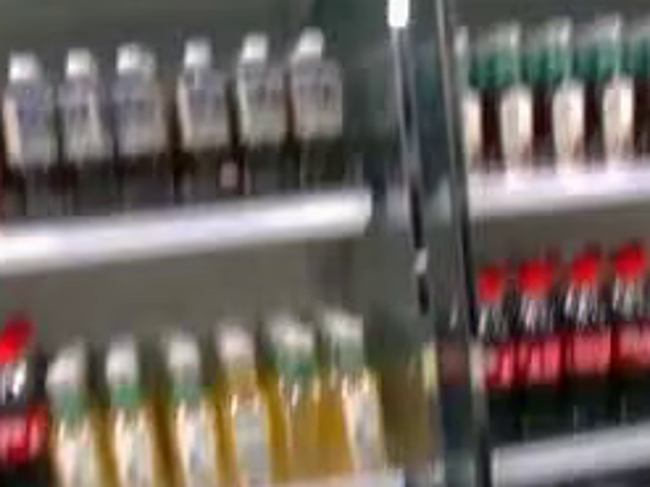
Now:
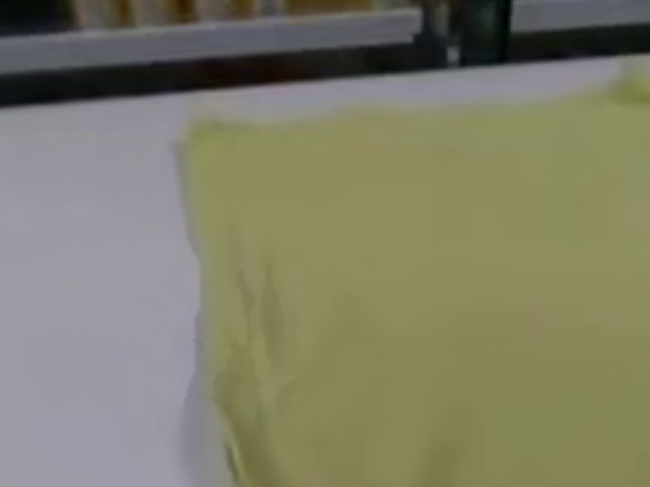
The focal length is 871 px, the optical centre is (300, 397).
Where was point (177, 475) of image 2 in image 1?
out of view
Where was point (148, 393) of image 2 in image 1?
out of view
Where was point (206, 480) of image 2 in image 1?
out of view
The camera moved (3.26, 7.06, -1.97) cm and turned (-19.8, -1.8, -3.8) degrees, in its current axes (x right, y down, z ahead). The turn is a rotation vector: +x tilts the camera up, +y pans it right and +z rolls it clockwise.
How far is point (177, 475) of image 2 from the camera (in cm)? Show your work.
Same point in image 1: out of view, so can't triangulate
Depth by eye: about 29.7 cm
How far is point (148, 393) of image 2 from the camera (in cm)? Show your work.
Same point in image 1: out of view, so can't triangulate
Depth by eye: about 33.5 cm
